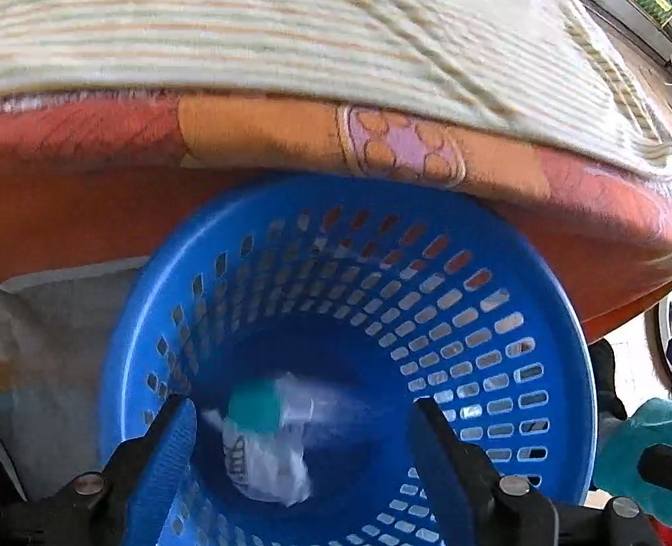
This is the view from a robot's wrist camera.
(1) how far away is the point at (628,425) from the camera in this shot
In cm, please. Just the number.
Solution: 36.6
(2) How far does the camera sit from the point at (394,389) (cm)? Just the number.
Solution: 38.1
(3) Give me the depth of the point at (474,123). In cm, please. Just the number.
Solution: 16.5
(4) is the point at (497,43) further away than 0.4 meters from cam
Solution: No.
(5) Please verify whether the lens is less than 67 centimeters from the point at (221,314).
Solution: Yes.
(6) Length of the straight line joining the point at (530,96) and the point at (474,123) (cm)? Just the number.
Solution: 6.2
